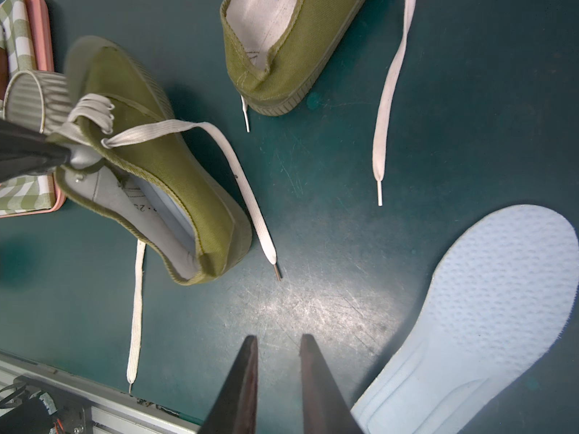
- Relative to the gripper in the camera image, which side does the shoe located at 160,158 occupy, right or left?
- Left
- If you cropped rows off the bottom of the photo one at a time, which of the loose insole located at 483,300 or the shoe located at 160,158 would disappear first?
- The loose insole
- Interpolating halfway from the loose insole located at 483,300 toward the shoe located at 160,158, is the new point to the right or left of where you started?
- Left
